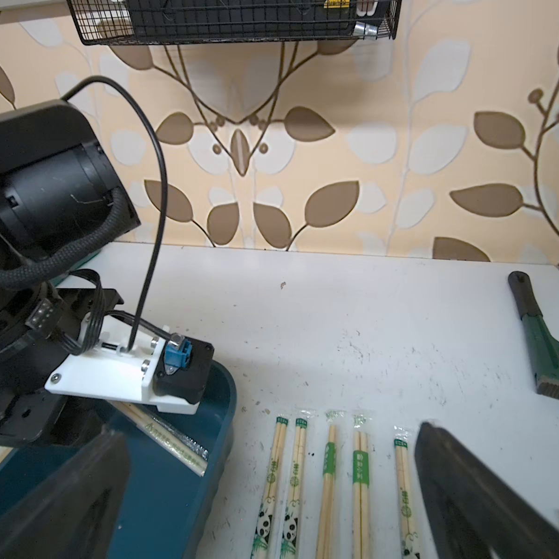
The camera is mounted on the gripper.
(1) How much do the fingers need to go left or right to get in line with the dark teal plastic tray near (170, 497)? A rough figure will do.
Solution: 9cm left.
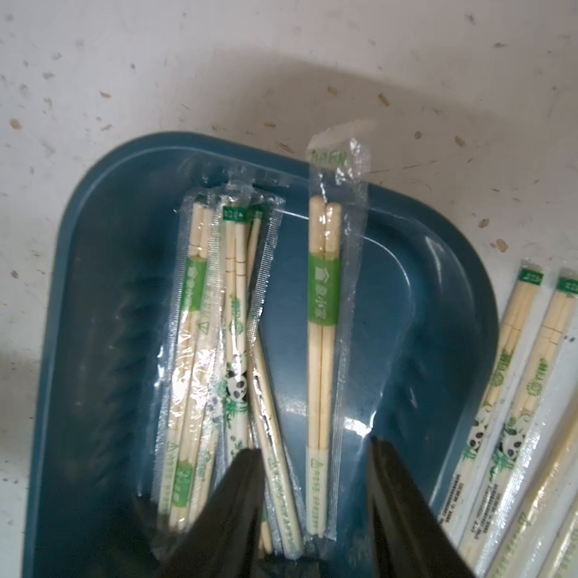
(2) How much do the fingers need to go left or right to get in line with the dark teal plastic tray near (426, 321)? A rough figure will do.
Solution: 6cm right.
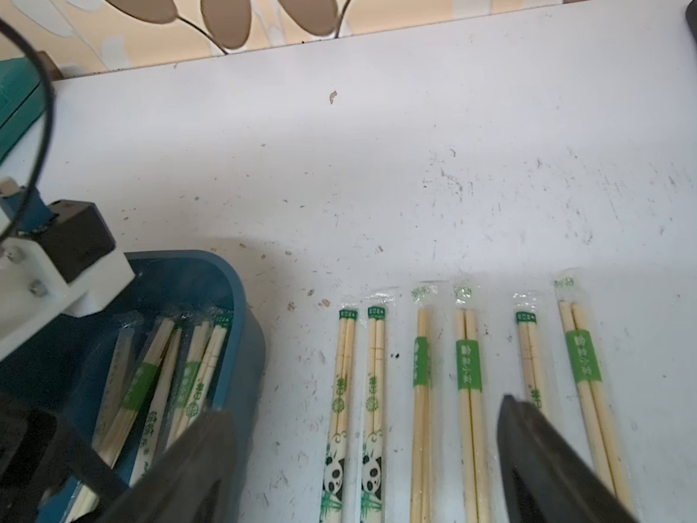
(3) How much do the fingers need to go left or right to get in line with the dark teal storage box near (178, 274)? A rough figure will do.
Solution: 12cm left.
